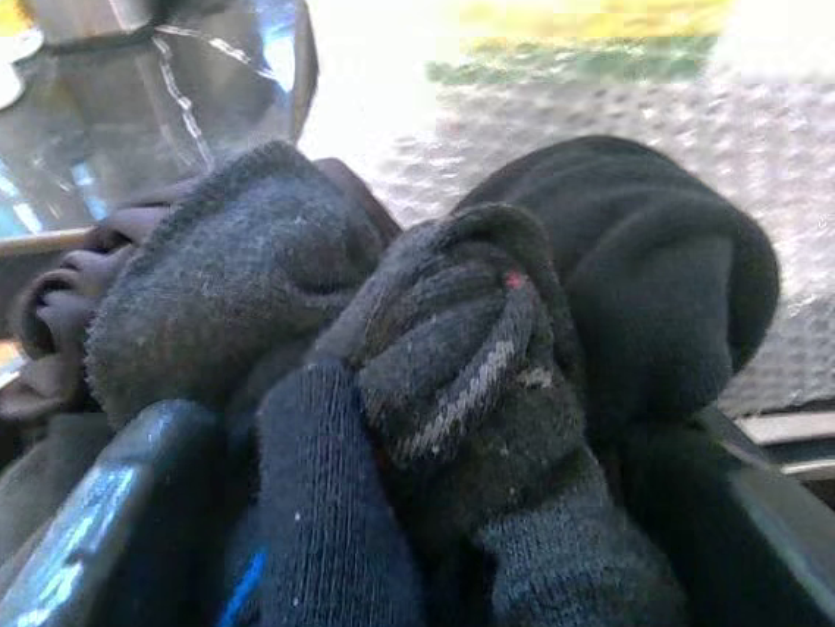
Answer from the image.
I'm curious how wide the grey knitted garment at [259, 260] is. [millimetres]
=> The grey knitted garment at [259, 260] has a width of 31 mm.
Sanity check: how long is the grey knitted garment at [259, 260] really? [millimetres]
=> From one end to the other, the grey knitted garment at [259, 260] is roughly 60 mm.
Depth of the grey knitted garment at [259, 260] from the viewer? [millimetres]
=> Looking through the camera, the grey knitted garment at [259, 260] is about 102 mm away.
I'm wondering how far the grey knitted garment at [259, 260] is from the dark cloth at [669, 275]. [millimetres]
=> Between the dark cloth at [669, 275] and the grey knitted garment at [259, 260], the distance is 65 mm.
